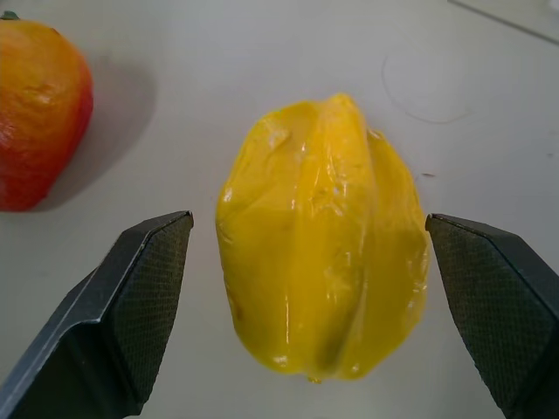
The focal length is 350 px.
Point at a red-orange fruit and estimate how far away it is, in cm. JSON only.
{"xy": [34, 113], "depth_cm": 12.1}
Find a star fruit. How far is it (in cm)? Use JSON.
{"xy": [322, 236], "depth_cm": 8.2}
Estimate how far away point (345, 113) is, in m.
0.10
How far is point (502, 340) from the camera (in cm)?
6.7
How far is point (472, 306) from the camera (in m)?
0.08
